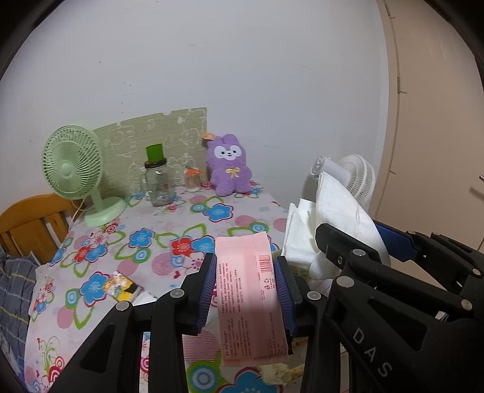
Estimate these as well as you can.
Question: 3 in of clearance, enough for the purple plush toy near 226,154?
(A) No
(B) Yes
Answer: A

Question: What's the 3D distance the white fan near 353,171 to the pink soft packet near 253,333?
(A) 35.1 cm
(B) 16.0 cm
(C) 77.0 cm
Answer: C

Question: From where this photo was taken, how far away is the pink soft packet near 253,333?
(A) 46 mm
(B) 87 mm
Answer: B

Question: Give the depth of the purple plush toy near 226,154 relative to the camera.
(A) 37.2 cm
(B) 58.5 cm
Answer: B

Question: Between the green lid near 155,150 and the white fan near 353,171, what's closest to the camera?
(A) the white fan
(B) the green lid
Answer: B

